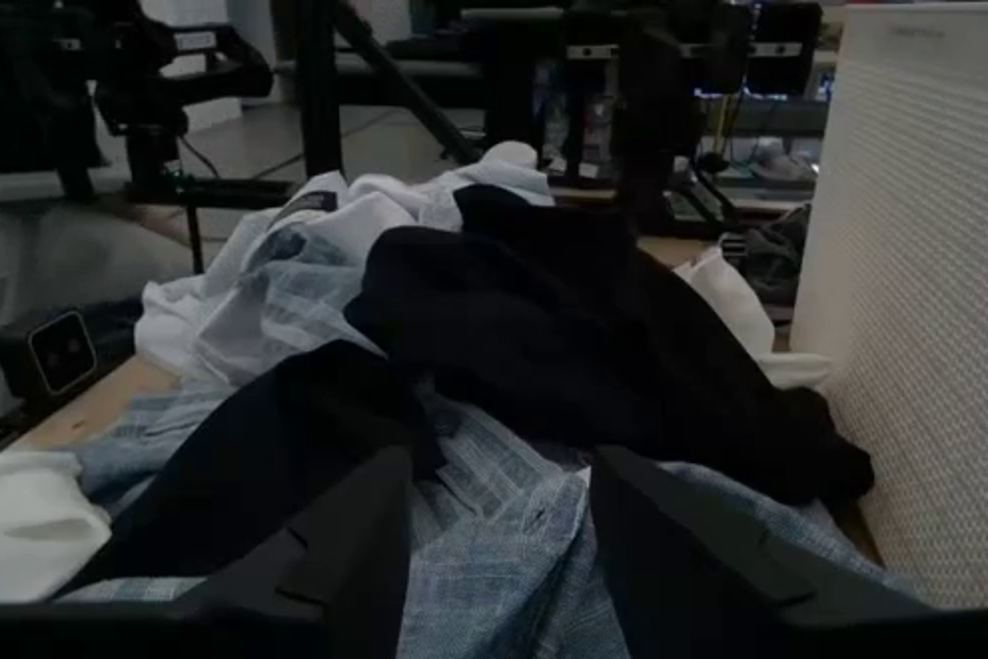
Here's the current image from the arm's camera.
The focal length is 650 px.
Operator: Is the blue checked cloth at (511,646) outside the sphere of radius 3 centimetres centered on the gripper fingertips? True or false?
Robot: True.
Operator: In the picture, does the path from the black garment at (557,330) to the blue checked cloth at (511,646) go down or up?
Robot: Down.
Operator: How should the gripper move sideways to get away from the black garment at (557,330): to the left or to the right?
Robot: Left.
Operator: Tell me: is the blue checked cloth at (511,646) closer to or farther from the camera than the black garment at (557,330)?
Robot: Closer.
